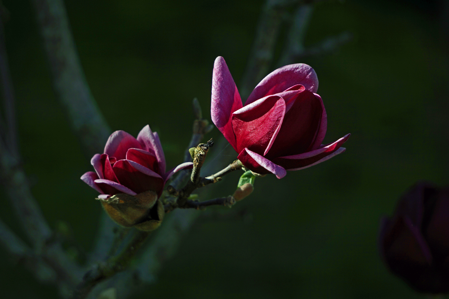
Q: Planning a pinch grasp: is the dark red magnolia flower at pixel (274, 120) narrower than the 0.3 meters finger gap? (yes/no)
A: yes
Q: Any idea how wide the hairy bud sheath is, in meters? Digits only.
A: 0.024
Q: Okay, and how long is the hairy bud sheath, in meters? Digits only.
A: 0.053
Q: Estimate the distance between the camera and the magnolia petal at pixel (224, 100). Measure in meters. Digits only.
A: 0.380
